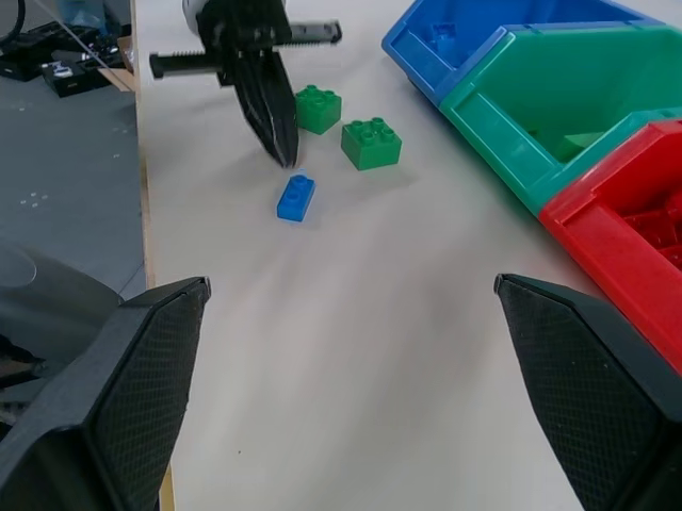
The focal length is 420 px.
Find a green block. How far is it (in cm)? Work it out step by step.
Pixel: (370, 144)
Edge pixels: (343, 148), (399, 137)
Apparent size = √((399 − 343)² + (148 − 137)²) = 57 px
Real size ≈ 4.0 cm
Distance = focal length × real size / apparent size = 420 × 4.0 / 57 = 29.5 cm
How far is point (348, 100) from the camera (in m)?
0.352
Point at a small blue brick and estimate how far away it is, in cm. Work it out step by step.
Pixel: (296, 196)
Edge pixels: (283, 193), (308, 203)
Apparent size = √((308 − 283)² + (203 − 193)²) = 27 px
Real size ≈ 1.6 cm
Distance = focal length × real size / apparent size = 420 × 1.6 / 27 = 24.9 cm
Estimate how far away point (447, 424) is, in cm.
17.0
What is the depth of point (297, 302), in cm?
20.9
